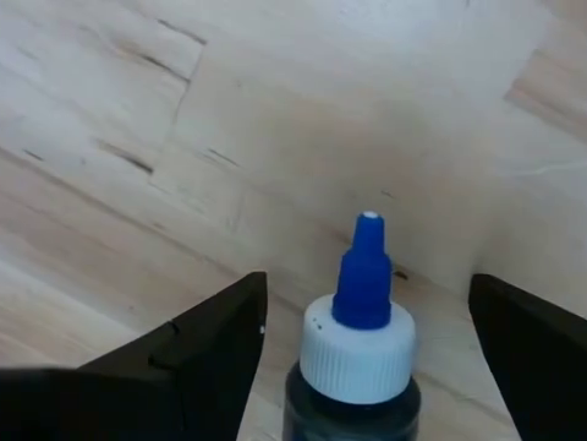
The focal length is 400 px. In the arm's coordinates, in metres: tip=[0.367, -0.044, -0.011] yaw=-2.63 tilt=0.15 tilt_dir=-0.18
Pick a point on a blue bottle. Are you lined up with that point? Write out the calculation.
Blue bottle: pixel (356, 332)
Spot straight below the gripper: (373, 291)
Gap right in the picture ≈ -0.003 m
Gap up in the picture ≈ 0.001 m
Picture right, in the arm's axes = (cos(yaw), sin(yaw)) = (cos(-2.63), sin(-2.63)) = (-0.872, -0.490)
Picture up, in the arm's axes = (-sin(yaw), cos(yaw)) = (0.490, -0.872)
Move = gap right × picture right + gap up × picture up = -0.003 × (-0.872, -0.490) + 0.001 × (0.490, -0.872) = (0.003, 0.001) m
Target = tip + move = (0.367, -0.044) + (0.003, 0.001) = (0.370, -0.043) m
Distance to move = √(0.003² + 0.001²) = 0.003 m
Lined up (within 0.02 m)? 0.003 < 0.02, so yes
